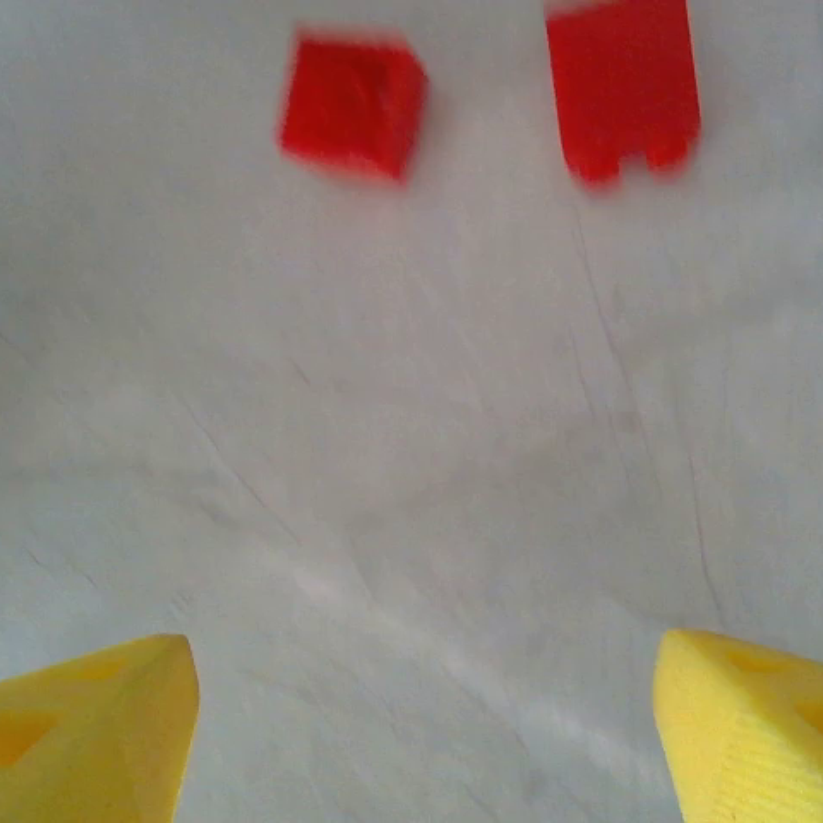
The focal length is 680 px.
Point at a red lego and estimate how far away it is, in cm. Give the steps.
Position in the image: (619, 55)
Edge pixels: (555, 97), (694, 79)
Apparent span = √((694 − 555)² + (97 − 79)²) = 140 px
Actual span ≈ 3.1 cm
Depth = focal length × actual span ÷ apparent span = 680 × 3.1 ÷ 140 = 15.1 cm
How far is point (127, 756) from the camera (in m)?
0.073
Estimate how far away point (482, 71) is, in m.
0.184
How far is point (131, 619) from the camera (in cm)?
23.7
